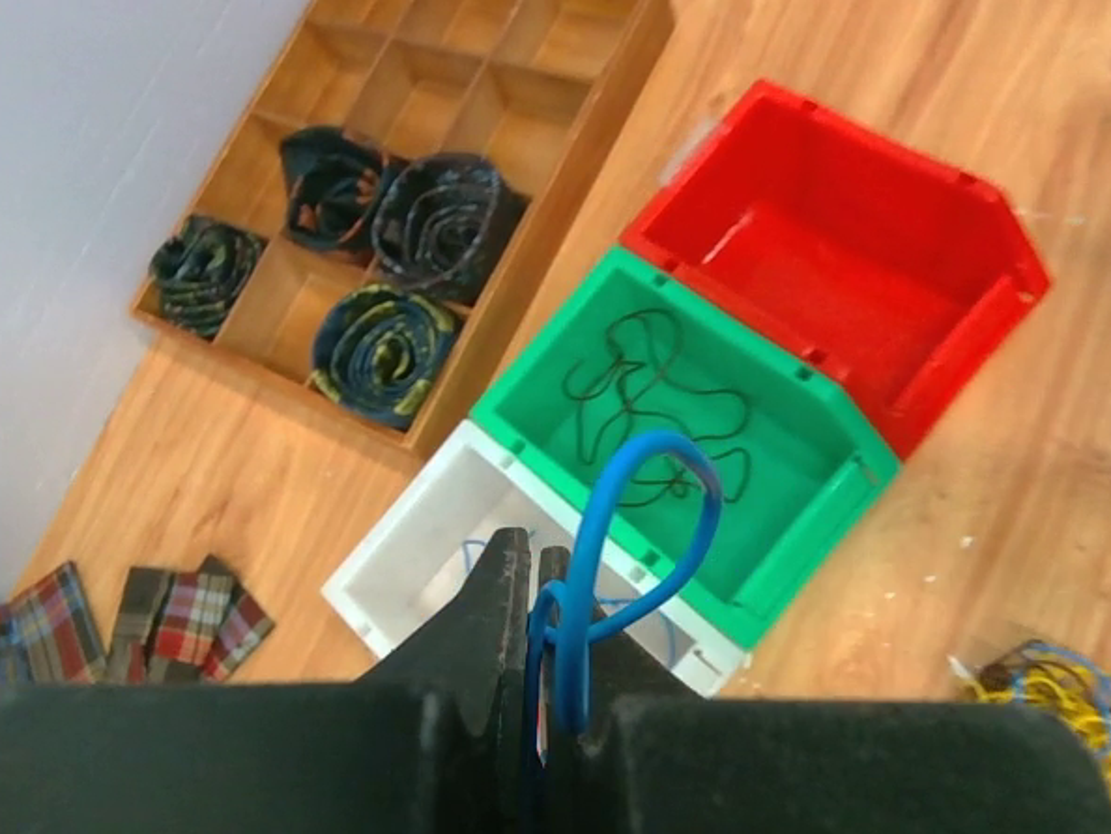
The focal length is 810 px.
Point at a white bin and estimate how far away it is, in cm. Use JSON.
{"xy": [474, 494], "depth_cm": 45.6}
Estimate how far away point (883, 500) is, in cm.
42.5
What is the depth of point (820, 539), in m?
0.40
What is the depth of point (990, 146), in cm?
46.0
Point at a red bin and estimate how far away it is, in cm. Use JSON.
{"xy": [831, 234], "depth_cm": 47.2}
